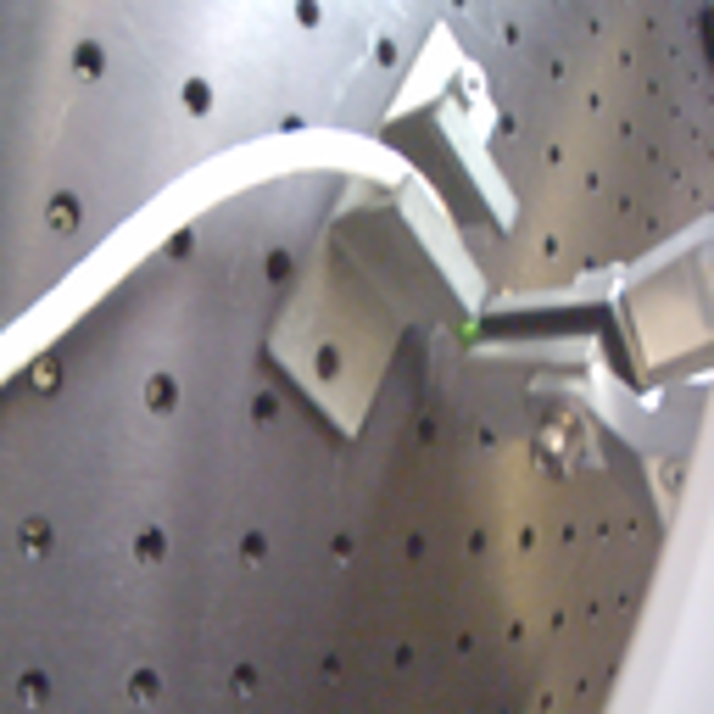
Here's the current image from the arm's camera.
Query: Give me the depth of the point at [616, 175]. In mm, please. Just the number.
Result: 216
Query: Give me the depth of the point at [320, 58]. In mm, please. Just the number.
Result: 138
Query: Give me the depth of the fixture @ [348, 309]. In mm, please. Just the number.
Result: 142
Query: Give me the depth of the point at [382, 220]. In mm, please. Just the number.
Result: 125
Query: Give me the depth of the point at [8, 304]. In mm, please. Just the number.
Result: 100
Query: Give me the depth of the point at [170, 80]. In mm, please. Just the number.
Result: 117
